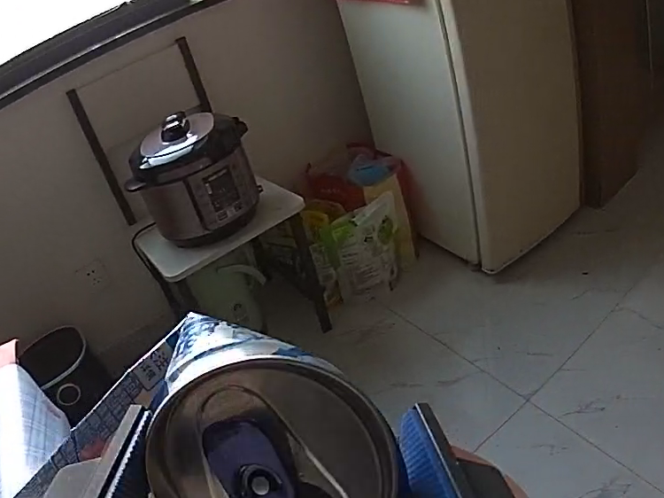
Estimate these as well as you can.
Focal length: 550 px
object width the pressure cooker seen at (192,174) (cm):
27.0
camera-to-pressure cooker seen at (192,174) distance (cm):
117.4
